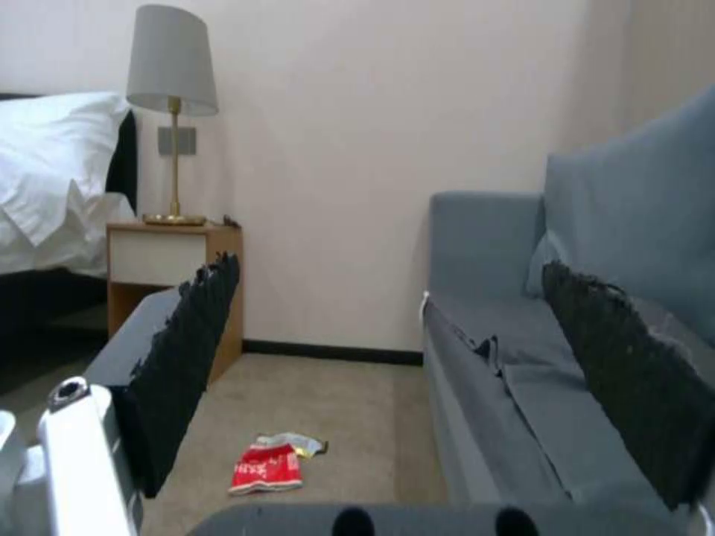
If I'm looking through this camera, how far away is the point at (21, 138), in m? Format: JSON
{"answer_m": 1.348}
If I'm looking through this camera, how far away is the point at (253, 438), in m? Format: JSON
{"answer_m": 1.068}
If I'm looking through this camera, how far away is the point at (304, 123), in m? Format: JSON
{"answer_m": 1.610}
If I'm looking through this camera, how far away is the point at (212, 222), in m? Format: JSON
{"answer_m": 1.559}
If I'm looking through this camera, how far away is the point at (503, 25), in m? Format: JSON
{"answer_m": 1.496}
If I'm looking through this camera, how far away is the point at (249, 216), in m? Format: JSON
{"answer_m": 1.659}
